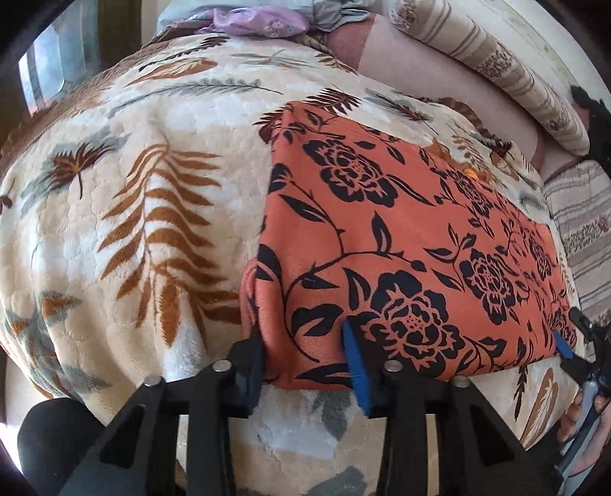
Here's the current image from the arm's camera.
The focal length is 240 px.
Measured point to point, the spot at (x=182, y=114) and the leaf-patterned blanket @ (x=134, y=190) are 0.127 metres apart.
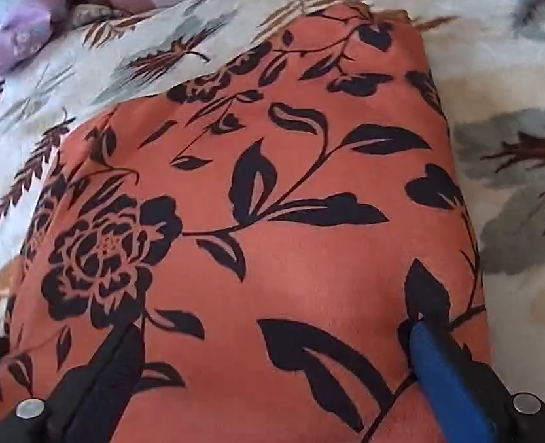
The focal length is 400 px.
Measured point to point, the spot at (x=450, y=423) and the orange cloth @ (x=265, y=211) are 0.095 metres apart.
